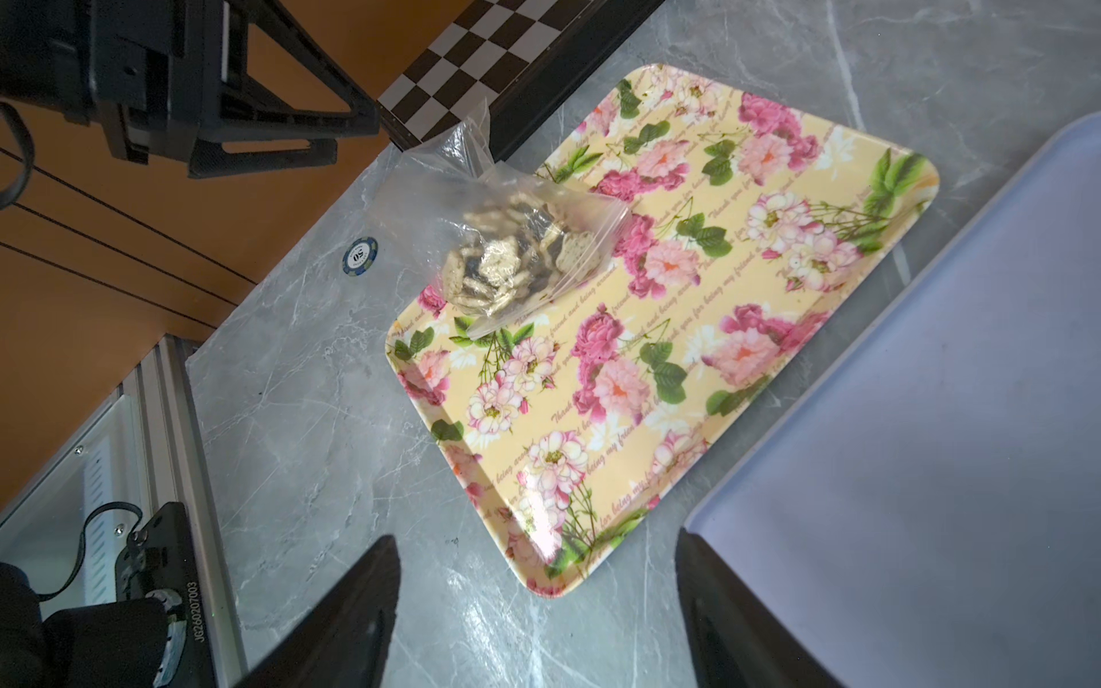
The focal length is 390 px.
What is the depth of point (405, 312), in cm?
29.7
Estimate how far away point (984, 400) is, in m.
0.168
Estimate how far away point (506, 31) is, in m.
0.350
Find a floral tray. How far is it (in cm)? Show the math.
Location: (571, 411)
Edge pixels: (460, 482), (807, 115)
Size in the image = √((807 − 460)² + (482 − 115)²) = 505 px
Real size ≈ 29.6 cm
Depth = focal length × real size ÷ size in the image = 390 × 29.6 ÷ 505 = 22.9 cm
